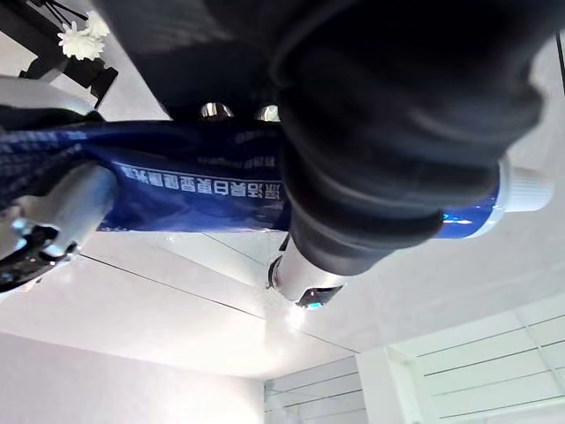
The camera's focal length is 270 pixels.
The real-world distance between the point at (305,208) and the point at (155,30) is approximately 6 centimeters.
Checking the point at (378,248) against the point at (155,30), the one with less depth is the point at (155,30).
The camera is separated from the point at (305,208) by 8 centimeters.
The direct distance between the point at (38,356) and the point at (378,248) works out to 180 centimeters.
As for the point at (38,356) and the point at (87,200), the farther away is the point at (38,356).
Measured from the camera, the point at (173,131) is 12 centimeters away.
The distance from the camera to the point at (133,51) is 7 centimeters.
In the real scene, the point at (133,51) and the point at (87,200) are separated by 7 centimeters, point to point.
